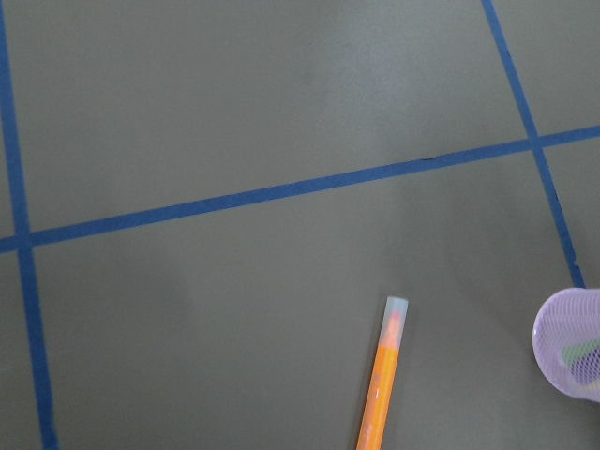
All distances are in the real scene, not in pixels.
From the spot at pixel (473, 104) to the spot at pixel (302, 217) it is 7.0 inches.
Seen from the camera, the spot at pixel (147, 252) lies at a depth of 12.2 inches.
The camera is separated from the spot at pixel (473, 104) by 14.4 inches.
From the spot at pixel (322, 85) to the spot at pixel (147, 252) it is 7.4 inches.
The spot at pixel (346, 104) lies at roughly 13.8 inches from the camera.
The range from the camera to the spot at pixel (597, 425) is 13.1 inches.
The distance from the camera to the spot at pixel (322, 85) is 13.8 inches.
